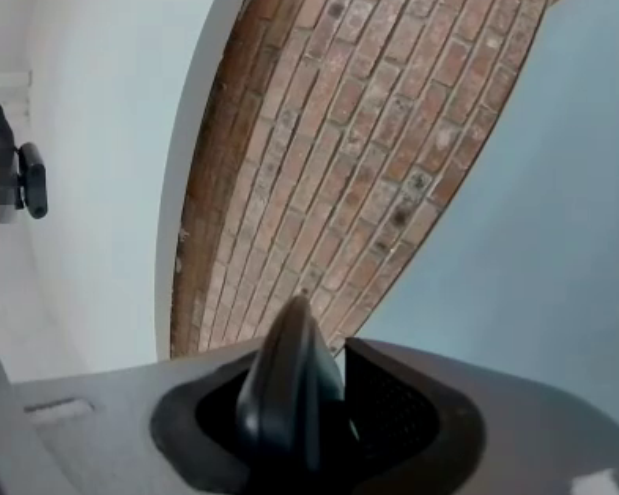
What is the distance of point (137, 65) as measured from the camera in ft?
1.435

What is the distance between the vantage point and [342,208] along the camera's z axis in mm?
574

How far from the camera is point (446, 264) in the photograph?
1.418ft

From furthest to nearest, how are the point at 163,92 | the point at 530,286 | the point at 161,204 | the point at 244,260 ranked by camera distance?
the point at 244,260
the point at 161,204
the point at 163,92
the point at 530,286

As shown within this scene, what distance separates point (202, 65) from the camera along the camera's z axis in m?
0.432

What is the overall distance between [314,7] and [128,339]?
60.77 inches

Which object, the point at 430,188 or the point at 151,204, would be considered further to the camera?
the point at 151,204

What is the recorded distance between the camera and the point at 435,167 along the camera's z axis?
1.528 ft

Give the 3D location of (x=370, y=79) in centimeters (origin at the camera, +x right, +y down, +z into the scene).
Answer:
(13.2, -35.9, 43.2)

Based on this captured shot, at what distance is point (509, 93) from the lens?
0.347 m

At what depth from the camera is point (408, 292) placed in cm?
53.2

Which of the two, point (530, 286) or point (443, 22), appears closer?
point (530, 286)

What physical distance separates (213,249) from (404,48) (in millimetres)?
772

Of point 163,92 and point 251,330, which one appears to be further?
point 251,330

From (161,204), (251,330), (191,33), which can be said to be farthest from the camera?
(251,330)

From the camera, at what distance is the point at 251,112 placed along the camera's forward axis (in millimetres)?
542

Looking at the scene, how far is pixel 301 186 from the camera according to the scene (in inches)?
22.98

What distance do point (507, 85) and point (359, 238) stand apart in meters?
0.492

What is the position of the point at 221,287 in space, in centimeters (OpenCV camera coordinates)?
(-31.3, 14.6, 82.7)

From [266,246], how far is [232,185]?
0.202 metres

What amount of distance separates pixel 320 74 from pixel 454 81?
0.965 feet

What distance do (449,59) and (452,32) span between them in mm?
63

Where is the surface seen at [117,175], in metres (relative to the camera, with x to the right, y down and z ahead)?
(-0.593, -0.206, 0.603)
